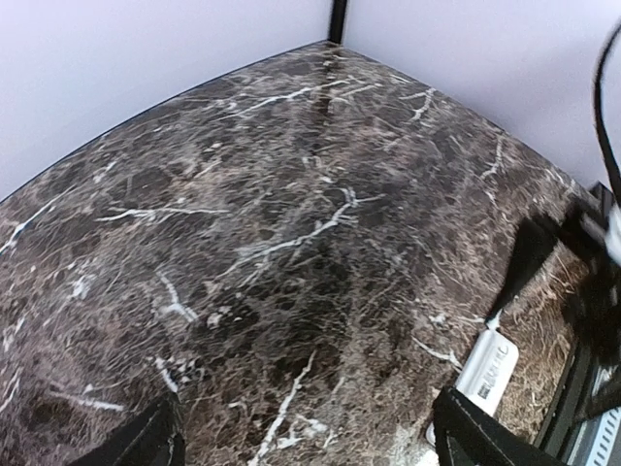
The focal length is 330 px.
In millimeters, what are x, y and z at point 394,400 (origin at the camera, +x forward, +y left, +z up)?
(265, -83, -149)

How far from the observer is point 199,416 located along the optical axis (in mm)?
246

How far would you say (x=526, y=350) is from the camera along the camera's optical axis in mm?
293

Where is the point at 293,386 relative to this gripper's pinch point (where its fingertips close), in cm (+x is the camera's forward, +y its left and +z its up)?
(17.7, 1.0, -7.9)

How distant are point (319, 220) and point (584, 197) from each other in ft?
1.690

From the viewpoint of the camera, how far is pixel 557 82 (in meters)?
0.469

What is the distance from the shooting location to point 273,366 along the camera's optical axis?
279 mm

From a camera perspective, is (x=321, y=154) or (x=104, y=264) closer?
(x=104, y=264)

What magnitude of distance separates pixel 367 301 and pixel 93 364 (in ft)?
0.913

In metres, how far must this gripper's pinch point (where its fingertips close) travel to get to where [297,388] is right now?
0.193

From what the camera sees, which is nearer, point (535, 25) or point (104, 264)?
point (104, 264)

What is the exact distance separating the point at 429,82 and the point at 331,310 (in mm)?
631

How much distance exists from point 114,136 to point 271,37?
40.1 centimetres

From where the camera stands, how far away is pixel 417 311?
1.049 feet

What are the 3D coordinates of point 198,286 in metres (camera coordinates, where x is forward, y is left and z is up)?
(0.320, 0.104, -0.053)

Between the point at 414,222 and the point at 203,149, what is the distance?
29.9 cm

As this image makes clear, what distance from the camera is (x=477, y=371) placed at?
26.1cm

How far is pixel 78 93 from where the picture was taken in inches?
15.93

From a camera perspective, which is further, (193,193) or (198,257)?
(193,193)

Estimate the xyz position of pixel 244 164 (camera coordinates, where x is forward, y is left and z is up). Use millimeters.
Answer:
(429, 77, 92)

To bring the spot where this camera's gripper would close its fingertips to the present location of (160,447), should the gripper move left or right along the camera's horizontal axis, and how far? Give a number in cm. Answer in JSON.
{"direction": "left", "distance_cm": 4.2}

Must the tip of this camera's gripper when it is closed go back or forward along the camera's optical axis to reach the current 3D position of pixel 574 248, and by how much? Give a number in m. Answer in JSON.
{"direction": "forward", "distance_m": 0.074}

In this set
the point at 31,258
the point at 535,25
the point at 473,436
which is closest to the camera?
the point at 473,436

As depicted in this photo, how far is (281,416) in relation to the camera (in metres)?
0.253

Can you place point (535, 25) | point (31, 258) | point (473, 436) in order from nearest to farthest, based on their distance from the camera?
point (473, 436) → point (31, 258) → point (535, 25)

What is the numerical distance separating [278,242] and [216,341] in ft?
0.412

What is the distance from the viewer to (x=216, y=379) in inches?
10.54
